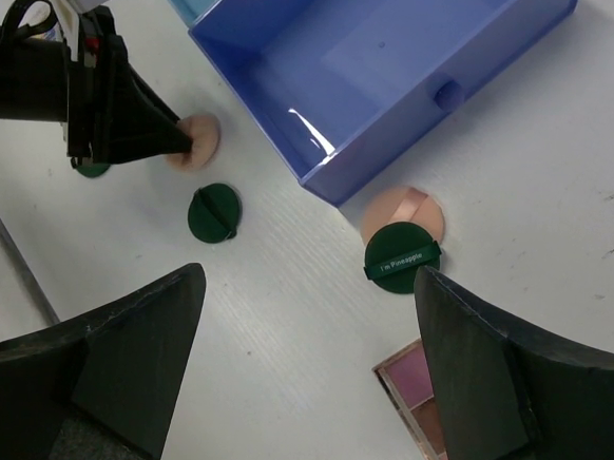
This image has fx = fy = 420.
If the image were cropped to keep only x >= width / 2, would the pink eyeshadow palette at column 404, row 378 be cut out?
No.
Does a leftward nudge carry the dark green compact at column 402, row 246 away from the centre or toward the centre of the image?
Toward the centre.
